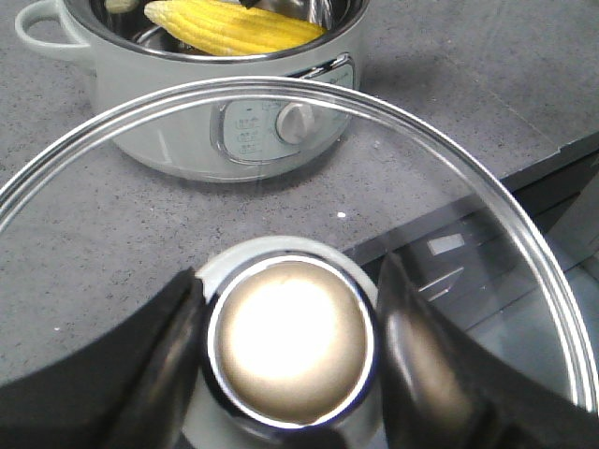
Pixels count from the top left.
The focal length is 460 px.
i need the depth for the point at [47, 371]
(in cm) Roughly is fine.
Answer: Approximately 7cm.
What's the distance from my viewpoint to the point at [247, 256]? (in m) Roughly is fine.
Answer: Approximately 0.12m.
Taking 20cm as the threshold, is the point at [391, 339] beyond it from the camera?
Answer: No.
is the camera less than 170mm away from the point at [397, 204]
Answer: No.
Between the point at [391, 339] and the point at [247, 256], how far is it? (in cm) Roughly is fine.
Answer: Approximately 4cm.
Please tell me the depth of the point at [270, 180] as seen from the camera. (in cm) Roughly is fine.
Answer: Approximately 41cm.
